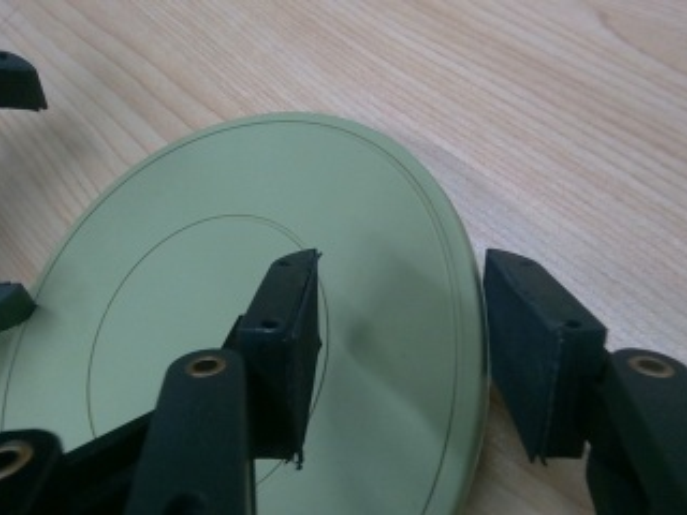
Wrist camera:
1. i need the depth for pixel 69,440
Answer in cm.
12.6 centimetres
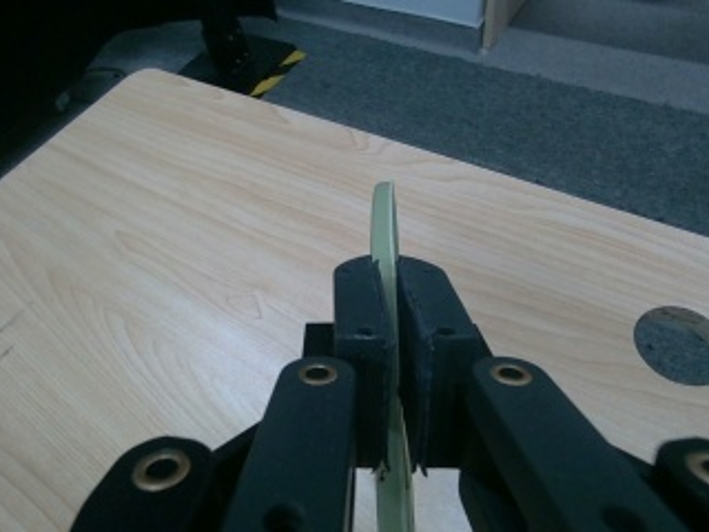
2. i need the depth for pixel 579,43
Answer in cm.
138.9 centimetres
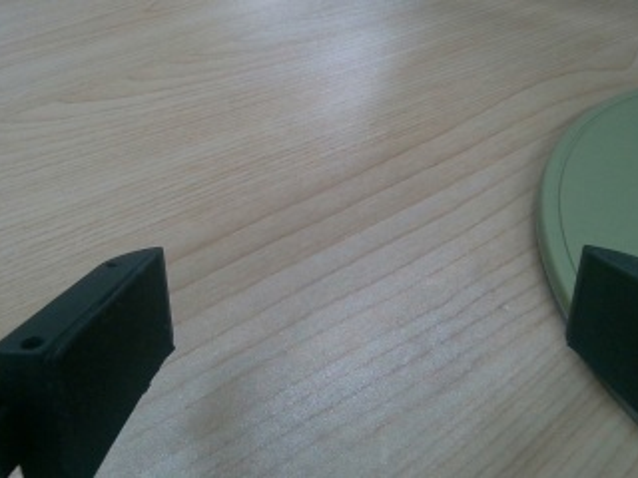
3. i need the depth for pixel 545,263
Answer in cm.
13.3 centimetres
